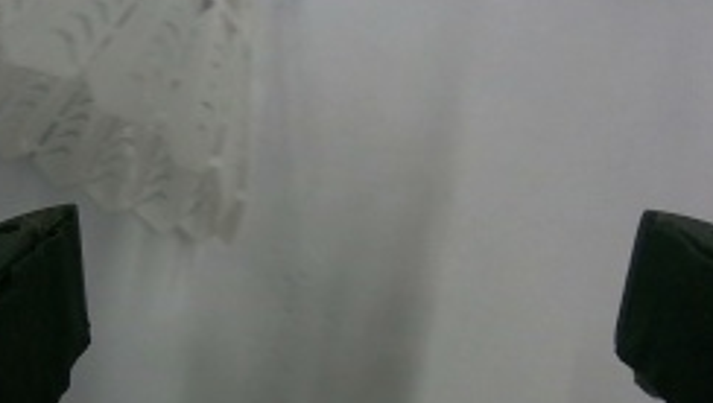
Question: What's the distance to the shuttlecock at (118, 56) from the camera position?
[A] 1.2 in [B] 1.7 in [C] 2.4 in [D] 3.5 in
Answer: [D] 3.5 in

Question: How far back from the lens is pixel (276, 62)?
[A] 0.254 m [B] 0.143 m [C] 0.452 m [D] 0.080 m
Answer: [B] 0.143 m

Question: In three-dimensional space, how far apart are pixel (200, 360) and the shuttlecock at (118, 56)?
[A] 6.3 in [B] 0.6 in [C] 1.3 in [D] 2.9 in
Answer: [D] 2.9 in

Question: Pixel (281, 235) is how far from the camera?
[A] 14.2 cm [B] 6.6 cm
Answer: [A] 14.2 cm

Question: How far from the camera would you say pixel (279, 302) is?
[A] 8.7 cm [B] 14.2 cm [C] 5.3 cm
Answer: [B] 14.2 cm

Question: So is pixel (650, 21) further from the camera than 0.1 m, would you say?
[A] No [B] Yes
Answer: [B] Yes

